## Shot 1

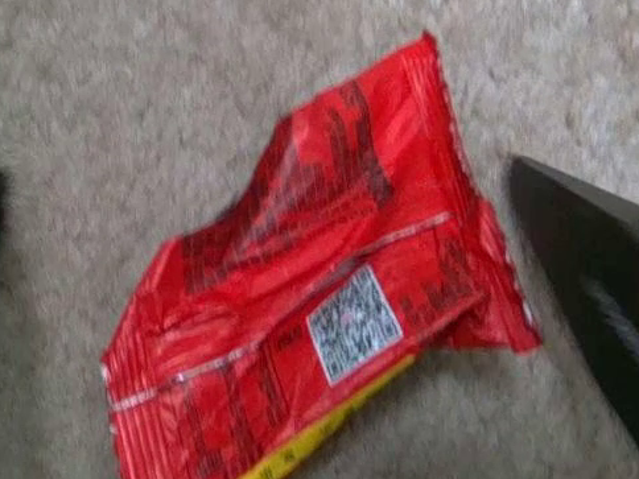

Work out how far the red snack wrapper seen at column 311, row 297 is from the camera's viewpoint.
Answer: The depth is 10.2 cm.
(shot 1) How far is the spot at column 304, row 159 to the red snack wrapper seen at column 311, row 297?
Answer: About 1.9 cm, straight-line.
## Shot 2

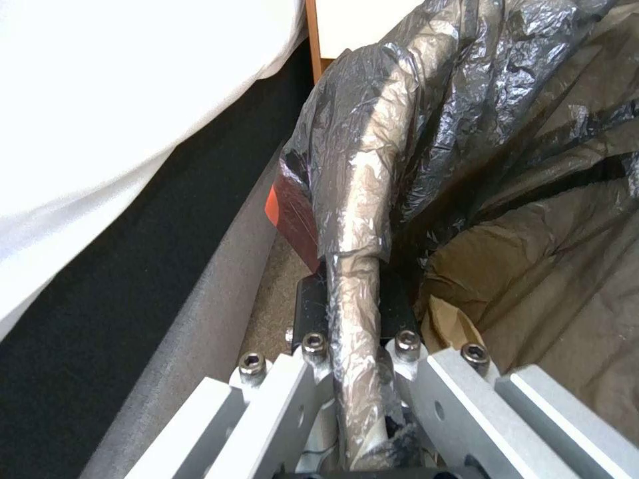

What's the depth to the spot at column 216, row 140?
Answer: About 34.3 cm from the camera.
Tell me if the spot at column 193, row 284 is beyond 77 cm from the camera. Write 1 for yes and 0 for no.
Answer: 0
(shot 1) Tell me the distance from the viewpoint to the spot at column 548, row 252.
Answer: Estimated at 11.7 cm.
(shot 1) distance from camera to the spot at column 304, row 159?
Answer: Depth: 11.1 cm.
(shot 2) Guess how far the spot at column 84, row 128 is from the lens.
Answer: The camera is 18.1 cm from the spot at column 84, row 128.
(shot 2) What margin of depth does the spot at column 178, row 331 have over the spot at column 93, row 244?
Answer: The gap is 12.2 cm.
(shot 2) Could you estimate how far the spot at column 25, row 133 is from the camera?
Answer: Approximately 16.0 cm.
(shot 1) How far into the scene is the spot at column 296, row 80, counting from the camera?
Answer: 12.2 cm or so.
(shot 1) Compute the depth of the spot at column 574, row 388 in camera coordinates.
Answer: It's roughly 12.0 cm from the lens.
